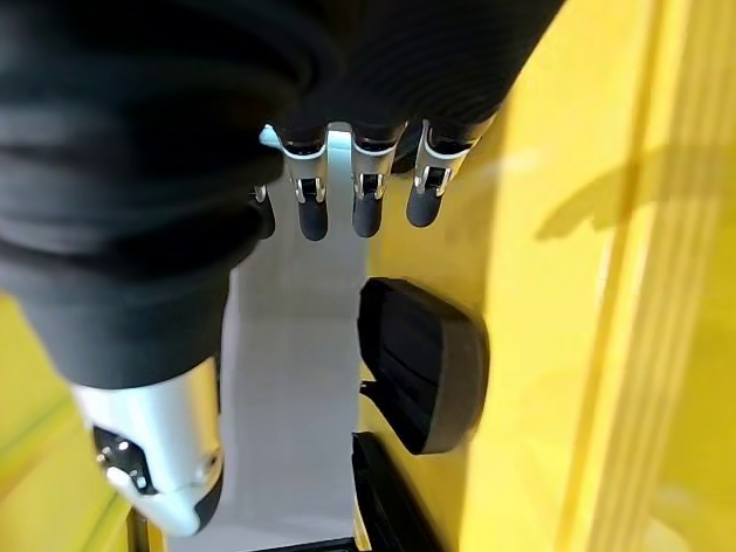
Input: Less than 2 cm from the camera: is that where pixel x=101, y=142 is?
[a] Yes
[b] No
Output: b
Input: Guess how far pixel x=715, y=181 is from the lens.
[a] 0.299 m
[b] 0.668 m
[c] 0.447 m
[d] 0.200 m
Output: d
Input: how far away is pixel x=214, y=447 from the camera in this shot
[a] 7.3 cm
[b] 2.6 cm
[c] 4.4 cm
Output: a
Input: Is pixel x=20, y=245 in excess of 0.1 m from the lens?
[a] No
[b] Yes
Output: a
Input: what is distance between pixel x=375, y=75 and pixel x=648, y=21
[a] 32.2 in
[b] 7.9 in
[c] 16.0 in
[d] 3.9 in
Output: b
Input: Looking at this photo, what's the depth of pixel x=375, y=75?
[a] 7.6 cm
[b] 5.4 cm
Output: a
